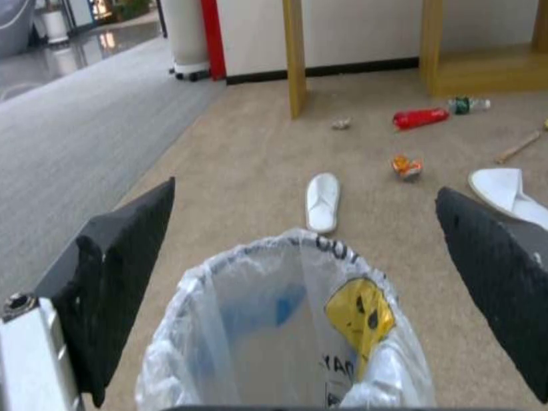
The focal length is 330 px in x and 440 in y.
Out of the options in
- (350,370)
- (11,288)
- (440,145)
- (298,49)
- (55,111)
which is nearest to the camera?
(350,370)

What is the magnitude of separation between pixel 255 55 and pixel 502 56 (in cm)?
134.9

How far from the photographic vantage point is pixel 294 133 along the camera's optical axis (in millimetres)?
1411

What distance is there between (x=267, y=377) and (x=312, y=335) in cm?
9.6

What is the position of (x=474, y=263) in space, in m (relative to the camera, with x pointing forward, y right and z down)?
(0.101, 0.063, 0.014)

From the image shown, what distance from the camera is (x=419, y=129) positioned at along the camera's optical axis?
1.259 m

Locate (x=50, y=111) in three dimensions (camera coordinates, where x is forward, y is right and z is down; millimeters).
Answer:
(2396, -1624, -513)

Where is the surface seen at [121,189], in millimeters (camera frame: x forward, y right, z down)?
(1270, -585, -46)

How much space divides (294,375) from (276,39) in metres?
1.802

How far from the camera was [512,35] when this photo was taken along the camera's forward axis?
172.3 cm

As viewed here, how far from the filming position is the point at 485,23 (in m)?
1.734

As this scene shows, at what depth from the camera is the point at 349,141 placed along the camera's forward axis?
1.262 metres

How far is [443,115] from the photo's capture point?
126.5cm

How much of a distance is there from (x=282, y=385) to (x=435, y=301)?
36.0cm

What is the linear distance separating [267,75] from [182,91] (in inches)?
23.82

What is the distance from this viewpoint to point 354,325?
0.374 m

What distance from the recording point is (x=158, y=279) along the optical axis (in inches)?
33.31

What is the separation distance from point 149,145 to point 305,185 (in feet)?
2.904

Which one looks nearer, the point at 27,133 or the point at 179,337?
the point at 179,337

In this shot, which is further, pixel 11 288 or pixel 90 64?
pixel 90 64

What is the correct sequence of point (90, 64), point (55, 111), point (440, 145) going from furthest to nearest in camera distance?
1. point (90, 64)
2. point (55, 111)
3. point (440, 145)

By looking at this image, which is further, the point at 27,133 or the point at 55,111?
the point at 55,111

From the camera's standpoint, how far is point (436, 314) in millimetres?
635
